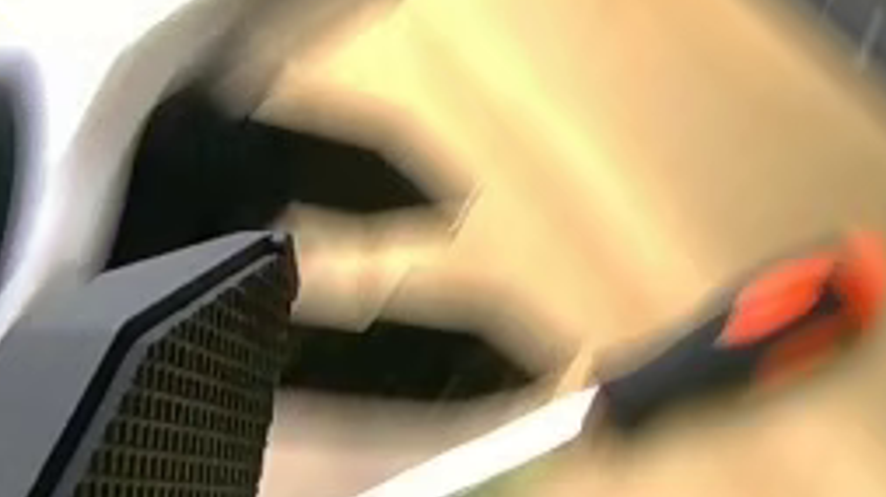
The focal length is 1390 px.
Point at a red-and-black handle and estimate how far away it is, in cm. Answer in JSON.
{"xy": [814, 302], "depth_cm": 37.2}
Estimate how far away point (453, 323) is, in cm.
26.0
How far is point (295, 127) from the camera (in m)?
0.250
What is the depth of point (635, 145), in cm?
42.4
